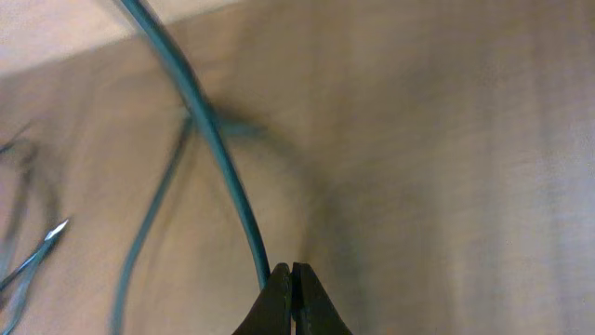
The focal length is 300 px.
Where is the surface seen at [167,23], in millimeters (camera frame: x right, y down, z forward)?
(-79, -89, 187)

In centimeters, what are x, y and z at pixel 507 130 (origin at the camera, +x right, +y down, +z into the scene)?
(6.6, -1.1, 9.3)

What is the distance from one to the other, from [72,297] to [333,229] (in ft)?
0.51

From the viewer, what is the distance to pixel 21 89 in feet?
0.85

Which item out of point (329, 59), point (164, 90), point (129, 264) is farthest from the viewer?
point (164, 90)

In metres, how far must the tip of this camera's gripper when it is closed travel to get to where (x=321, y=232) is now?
0.02

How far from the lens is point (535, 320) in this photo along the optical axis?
79 millimetres

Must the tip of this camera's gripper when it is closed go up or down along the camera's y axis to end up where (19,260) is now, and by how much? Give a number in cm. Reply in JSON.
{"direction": "down", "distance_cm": 2.7}

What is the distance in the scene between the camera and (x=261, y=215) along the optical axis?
12.4cm

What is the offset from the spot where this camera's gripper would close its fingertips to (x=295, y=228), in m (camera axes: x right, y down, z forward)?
(0.000, -0.011, 0.021)

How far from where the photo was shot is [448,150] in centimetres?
9.9

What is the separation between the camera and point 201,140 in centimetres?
15.0

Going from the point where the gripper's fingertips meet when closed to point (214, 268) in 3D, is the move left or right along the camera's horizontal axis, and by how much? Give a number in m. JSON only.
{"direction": "left", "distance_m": 0.034}

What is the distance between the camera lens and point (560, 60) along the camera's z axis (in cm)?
9.1

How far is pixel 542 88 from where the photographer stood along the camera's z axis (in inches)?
3.58

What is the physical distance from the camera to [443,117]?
102 mm

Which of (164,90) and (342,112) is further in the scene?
(164,90)

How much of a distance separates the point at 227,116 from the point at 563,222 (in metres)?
0.13

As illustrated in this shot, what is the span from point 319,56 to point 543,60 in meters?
0.08

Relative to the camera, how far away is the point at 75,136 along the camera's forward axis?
0.20m

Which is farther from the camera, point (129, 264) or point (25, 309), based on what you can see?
point (25, 309)

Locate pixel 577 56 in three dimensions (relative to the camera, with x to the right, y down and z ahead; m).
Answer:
(0.084, -0.033, 0.089)

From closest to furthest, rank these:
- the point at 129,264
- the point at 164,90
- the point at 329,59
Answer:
the point at 329,59 < the point at 129,264 < the point at 164,90

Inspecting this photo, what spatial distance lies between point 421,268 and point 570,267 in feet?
0.12

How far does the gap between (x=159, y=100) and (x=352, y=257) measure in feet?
0.46

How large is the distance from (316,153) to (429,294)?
6.2cm

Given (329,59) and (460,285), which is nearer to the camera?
(460,285)
